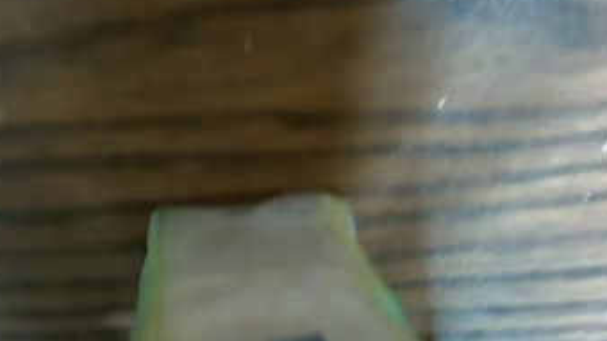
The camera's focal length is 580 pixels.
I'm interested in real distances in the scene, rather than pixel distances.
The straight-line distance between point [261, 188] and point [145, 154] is 1.6 centimeters.
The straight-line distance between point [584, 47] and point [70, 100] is 6.4 centimeters.
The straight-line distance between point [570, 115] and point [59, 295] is 7.5 centimeters.
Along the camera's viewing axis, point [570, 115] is 7.7 centimeters out.
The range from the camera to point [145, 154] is 7.6 centimeters.
